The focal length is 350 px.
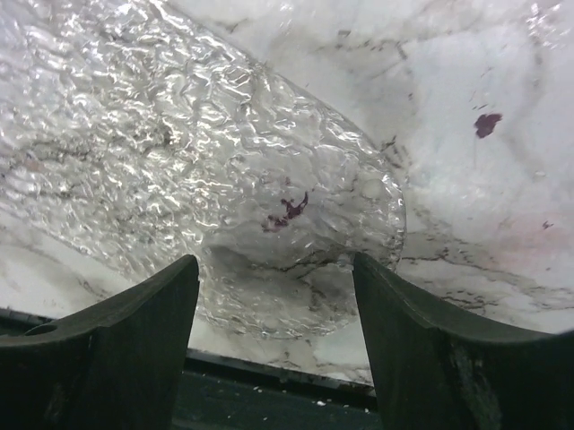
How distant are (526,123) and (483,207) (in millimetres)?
34

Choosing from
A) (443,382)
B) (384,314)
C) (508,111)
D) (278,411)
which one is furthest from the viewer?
(278,411)

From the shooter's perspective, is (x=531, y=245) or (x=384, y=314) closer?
(x=384, y=314)

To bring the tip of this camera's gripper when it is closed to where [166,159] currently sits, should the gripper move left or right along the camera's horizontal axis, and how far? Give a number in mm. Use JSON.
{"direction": "left", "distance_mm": 45}

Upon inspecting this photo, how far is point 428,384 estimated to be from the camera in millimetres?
70

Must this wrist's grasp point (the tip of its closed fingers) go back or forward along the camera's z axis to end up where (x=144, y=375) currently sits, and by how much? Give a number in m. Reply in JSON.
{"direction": "back", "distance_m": 0.056}

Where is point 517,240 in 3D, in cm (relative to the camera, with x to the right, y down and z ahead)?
(9.3, 0.9, 14.2)

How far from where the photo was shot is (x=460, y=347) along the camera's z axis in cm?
5.6

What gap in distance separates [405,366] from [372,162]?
0.077 metres

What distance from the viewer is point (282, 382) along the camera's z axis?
19.5cm

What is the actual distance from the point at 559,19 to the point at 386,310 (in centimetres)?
10.7

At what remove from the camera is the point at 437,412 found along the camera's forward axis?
70 mm

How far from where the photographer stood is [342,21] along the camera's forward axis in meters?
0.117

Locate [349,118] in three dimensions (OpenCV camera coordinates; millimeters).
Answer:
(22, -37, 130)

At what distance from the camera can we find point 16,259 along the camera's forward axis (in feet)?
0.584

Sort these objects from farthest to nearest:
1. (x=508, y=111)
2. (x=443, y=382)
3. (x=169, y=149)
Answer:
(x=169, y=149), (x=508, y=111), (x=443, y=382)

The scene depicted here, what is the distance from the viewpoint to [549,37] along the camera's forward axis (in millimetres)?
112

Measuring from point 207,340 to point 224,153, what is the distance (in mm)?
103

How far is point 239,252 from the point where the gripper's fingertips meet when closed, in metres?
0.020

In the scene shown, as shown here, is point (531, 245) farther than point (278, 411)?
No

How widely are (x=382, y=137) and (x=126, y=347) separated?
0.107 metres

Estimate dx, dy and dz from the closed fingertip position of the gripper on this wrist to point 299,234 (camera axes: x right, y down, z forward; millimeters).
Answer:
(10, -12, 3)

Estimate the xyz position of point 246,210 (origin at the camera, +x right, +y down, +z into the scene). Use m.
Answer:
(-0.019, -0.003, 0.150)

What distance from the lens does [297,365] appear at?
0.607ft

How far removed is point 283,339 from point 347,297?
0.138ft

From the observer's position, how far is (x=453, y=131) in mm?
127

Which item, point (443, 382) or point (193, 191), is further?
point (193, 191)
